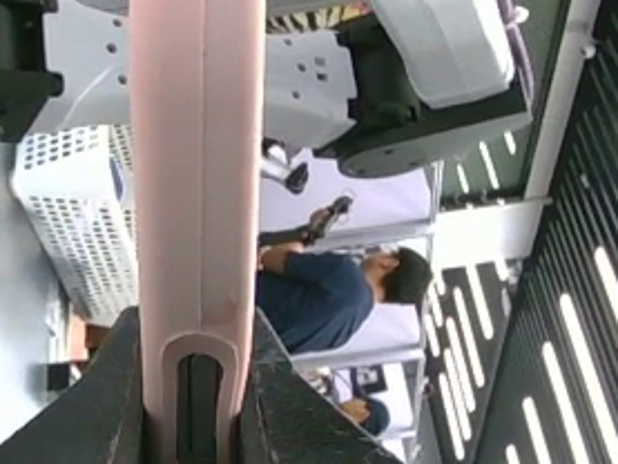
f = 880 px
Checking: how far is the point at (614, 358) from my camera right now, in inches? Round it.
approximately 188 inches

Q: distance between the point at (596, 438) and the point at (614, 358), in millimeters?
approximately 512 millimeters

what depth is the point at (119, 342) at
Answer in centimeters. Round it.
approximately 12 centimeters

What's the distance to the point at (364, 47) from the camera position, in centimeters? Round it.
approximately 54 centimeters

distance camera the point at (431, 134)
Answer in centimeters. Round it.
approximately 53 centimeters

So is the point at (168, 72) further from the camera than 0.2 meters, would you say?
no

